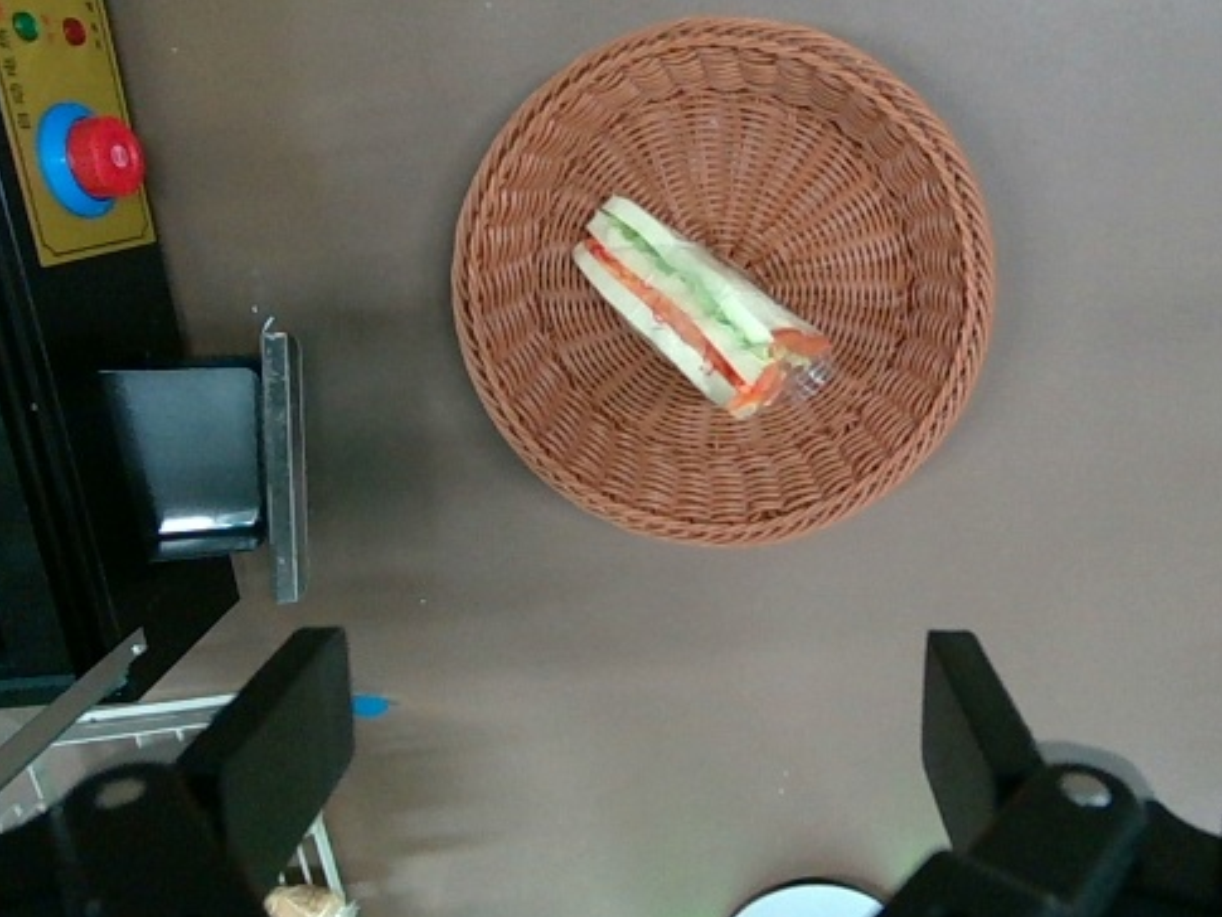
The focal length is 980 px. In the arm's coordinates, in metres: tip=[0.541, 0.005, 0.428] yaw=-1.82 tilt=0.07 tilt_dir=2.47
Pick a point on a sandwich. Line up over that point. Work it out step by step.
Sandwich: at (696, 306)
Where the gripper would land: (708, 281)
Error right in the image ≈ -0.006 m
Error up in the image ≈ -0.012 m
Image right, in the arm's axes = (cos(yaw), sin(yaw)) = (cos(-1.82), sin(-1.82)) = (-0.247, -0.969)
Image up, in the arm's axes = (-sin(yaw), cos(yaw)) = (0.969, -0.247)
Move = error right × image right + error up × image up = -0.006 × (-0.247, -0.969) + (-0.012) × (0.969, -0.247) = (-0.010, 0.009) m
Target = tip + move = (0.541, 0.005) + (-0.010, 0.009) = (0.531, 0.014) m
Distance to move = √((-0.010)² + 0.009²) = 0.013 m
Lined up already (within 0.02 m)? 0.013 < 0.02, so yes
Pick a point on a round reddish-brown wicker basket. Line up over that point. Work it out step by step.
Round reddish-brown wicker basket: at (865, 144)
Where the gripper would land: (708, 281)
Error right in the image ≈ 0.086 m
Error up in the image ≈ 0.064 m
Image right, in the arm's axes = (cos(yaw), sin(yaw)) = (cos(-1.82), sin(-1.82)) = (-0.247, -0.969)
Image up, in the arm's axes = (-sin(yaw), cos(yaw)) = (0.969, -0.247)
Move = error right × image right + error up × image up = 0.086 × (-0.247, -0.969) + 0.064 × (0.969, -0.247) = (0.041, -0.099) m
Target = tip + move = (0.541, 0.005) + (0.041, -0.099) = (0.582, -0.094) m
Distance to move = √(0.041² + (-0.099)²) = 0.107 m
Lined up already (within 0.02 m)? 0.107 ≥ 0.02, so no
